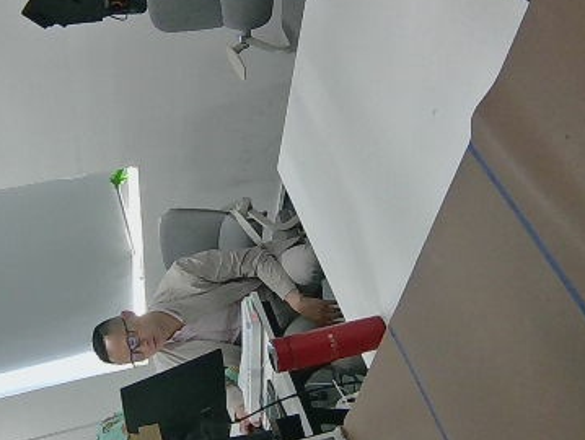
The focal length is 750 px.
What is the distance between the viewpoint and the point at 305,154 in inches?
66.53

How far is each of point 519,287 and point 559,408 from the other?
0.133 metres

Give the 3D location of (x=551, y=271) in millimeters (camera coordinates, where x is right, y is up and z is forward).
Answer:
(264, -52, 798)

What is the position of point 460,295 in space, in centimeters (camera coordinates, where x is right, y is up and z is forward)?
(21.1, -9.6, 97.9)

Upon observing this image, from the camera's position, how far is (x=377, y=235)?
4.662 ft

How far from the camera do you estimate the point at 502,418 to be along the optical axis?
36.99 inches

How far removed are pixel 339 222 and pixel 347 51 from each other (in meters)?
0.366

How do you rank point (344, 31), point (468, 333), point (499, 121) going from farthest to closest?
point (344, 31) > point (468, 333) > point (499, 121)

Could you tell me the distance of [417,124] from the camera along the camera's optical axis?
3.950 feet

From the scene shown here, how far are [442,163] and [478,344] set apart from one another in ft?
1.023

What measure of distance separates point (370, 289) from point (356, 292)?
2.78 inches

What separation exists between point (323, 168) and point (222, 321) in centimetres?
120.4

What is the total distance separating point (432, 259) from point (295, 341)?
0.459m

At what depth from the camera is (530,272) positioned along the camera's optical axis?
830mm

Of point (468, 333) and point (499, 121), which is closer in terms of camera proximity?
point (499, 121)

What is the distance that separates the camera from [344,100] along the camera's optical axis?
4.752 ft

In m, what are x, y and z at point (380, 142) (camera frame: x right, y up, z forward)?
(0.153, 0.136, 1.336)

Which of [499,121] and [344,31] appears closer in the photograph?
[499,121]

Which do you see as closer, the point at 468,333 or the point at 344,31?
the point at 468,333

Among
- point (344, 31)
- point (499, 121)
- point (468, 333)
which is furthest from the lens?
point (344, 31)

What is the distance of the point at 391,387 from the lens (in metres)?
1.230

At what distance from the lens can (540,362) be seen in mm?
847

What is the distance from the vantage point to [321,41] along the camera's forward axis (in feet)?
4.904
